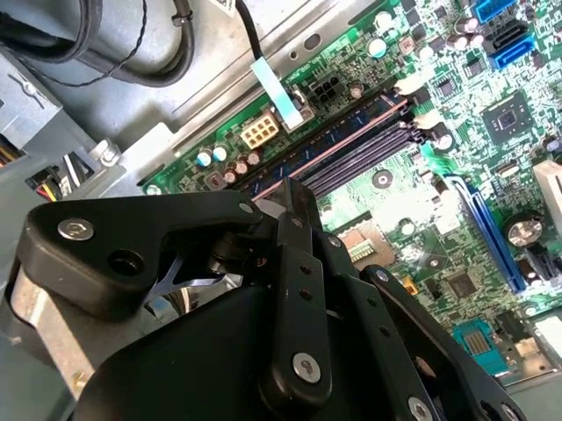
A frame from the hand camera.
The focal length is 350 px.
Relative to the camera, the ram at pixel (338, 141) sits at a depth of 6.4 inches.
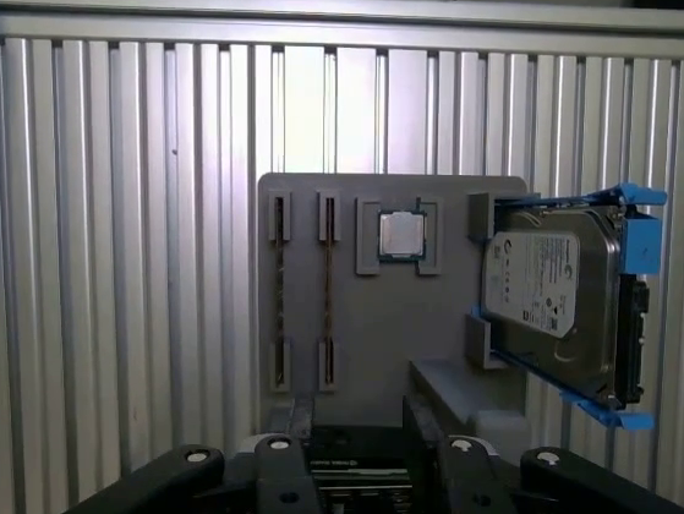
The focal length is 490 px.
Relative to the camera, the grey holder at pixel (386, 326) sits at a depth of 14.7 inches.
